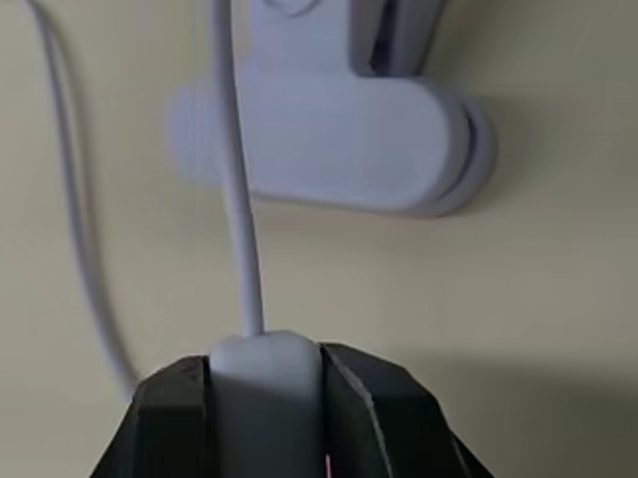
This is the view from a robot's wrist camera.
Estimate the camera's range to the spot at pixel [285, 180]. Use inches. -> 6.6in.
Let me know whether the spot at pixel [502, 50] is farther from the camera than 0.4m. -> No.
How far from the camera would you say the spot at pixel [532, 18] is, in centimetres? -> 17.1cm.
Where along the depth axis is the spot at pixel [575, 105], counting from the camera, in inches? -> 6.3in.
